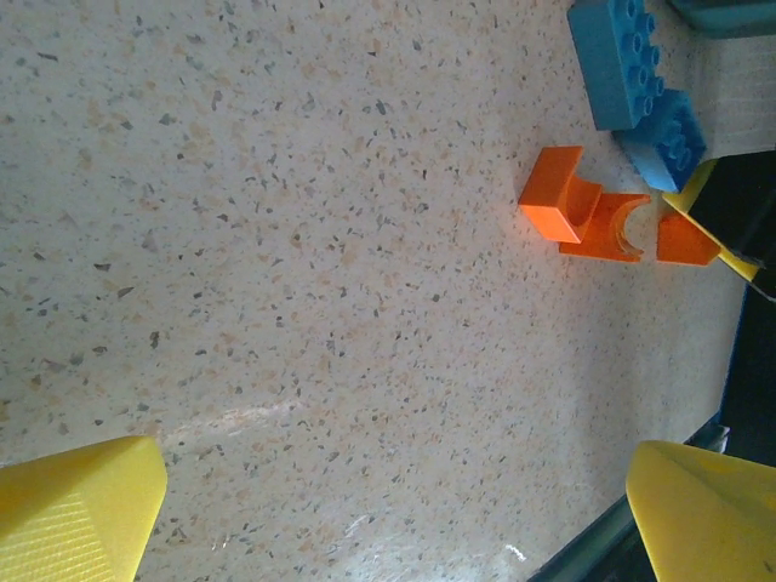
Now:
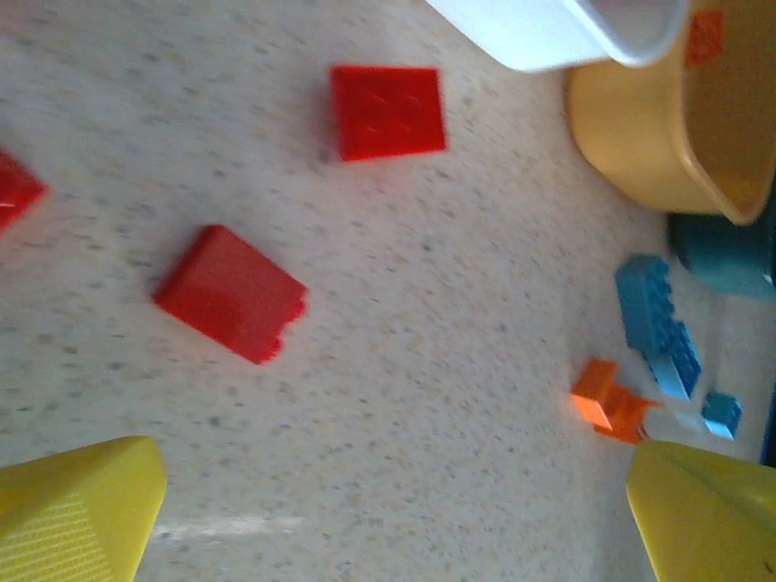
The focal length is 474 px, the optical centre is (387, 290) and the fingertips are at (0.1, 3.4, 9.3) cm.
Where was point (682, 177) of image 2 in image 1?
out of view
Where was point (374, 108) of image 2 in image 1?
out of view
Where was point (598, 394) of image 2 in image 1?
[558, 199]
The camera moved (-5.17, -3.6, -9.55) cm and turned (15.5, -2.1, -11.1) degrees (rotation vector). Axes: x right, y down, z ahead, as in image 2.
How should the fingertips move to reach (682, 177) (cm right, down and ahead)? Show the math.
In image 1: out of view, so can't triangulate
Depth: about 24.5 cm
Right of the camera: about 15.4 cm
Down from the camera: about -5.9 cm
Offset = (right, down, depth) - fingertips = (15.4, -5.9, 24.5) - (0.1, 3.4, 9.3) = (15.3, -9.3, 15.2) cm
Between the fingers? no
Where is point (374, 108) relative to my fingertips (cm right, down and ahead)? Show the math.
In image 1: out of view, so can't triangulate
Depth: about 16.6 cm
Right of the camera = (x - centre x) * depth / focal length = (374 - 387) * 16.6 / 474 = -0.5 cm
Down from the camera = (y - centre y) * depth / focal length = (108 - 290) * 16.6 / 474 = -6.4 cm
Offset = (right, down, depth) - fingertips = (-0.5, -6.4, 16.6) - (0.1, 3.4, 9.3) = (-0.6, -9.8, 7.3) cm
Between the fingers? no
